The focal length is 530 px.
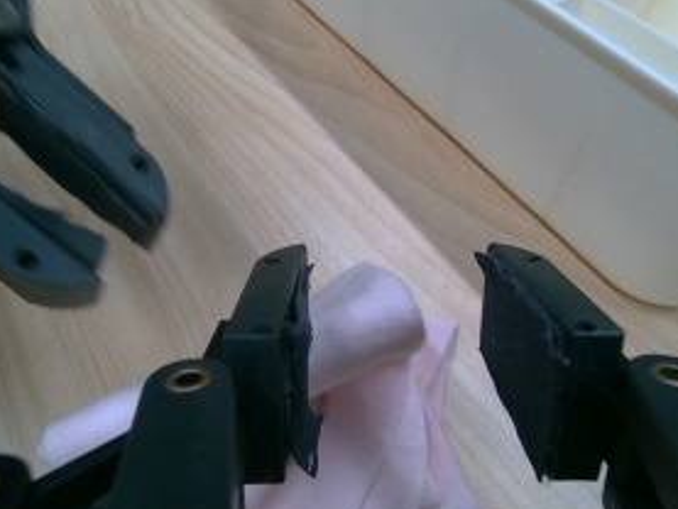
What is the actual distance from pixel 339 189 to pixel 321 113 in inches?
1.75

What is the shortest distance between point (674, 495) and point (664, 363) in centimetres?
2.0

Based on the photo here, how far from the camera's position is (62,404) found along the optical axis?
0.522ft

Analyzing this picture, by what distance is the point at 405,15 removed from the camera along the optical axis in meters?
0.206

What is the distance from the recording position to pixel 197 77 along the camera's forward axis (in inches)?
9.71

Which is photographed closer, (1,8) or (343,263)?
(1,8)

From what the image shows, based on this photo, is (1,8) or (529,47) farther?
(529,47)

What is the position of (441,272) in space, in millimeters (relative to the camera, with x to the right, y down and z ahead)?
(37, 7, 188)

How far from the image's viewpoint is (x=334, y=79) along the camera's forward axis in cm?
24.8

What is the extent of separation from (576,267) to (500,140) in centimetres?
5.4

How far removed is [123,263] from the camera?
0.188 m

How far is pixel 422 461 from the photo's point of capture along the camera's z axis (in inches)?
5.97

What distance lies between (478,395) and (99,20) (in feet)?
0.838

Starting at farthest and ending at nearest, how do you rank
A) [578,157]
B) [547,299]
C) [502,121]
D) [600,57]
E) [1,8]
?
[502,121] → [578,157] → [600,57] → [1,8] → [547,299]

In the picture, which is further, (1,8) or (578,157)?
(578,157)

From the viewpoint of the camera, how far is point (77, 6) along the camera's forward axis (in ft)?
0.913

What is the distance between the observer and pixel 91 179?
9.9 cm

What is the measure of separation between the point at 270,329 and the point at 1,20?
77mm

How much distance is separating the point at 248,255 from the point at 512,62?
0.361ft

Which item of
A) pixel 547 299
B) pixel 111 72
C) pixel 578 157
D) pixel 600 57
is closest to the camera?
pixel 547 299

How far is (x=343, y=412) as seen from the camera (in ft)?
0.511

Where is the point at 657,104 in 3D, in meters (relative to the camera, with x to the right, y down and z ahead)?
(0.081, -0.038, 0.132)

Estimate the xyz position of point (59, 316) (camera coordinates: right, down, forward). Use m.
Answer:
(-0.091, 0.020, 0.176)
